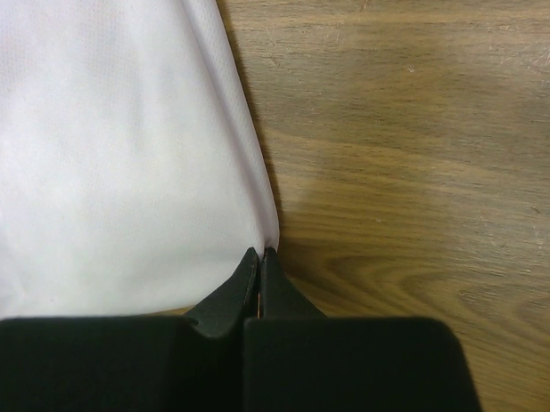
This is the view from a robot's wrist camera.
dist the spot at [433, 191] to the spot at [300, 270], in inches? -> 2.4 inches.
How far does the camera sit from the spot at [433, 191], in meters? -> 0.123 meters.
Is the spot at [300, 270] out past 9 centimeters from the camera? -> Yes.
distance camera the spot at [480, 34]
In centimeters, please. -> 10.5 centimeters.
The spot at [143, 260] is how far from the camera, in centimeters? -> 16.2 centimeters.
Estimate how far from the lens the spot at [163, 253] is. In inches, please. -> 6.2 inches.
